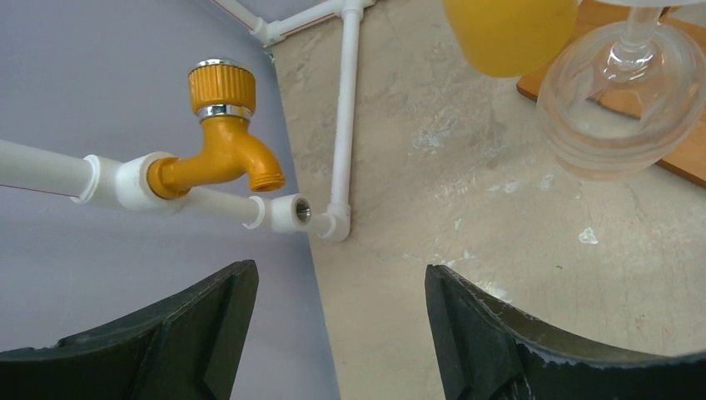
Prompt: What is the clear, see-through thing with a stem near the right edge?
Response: A stemmed glass

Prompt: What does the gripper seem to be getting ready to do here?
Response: Possibly work the tap or handle the glass

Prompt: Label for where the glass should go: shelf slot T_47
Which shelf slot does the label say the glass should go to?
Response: T_47

Prompt: How far away does the white pipe near 343,117 sit from the point where this was shot in mm?
Response: 513

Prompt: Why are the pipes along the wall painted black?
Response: They aren't black; they're white

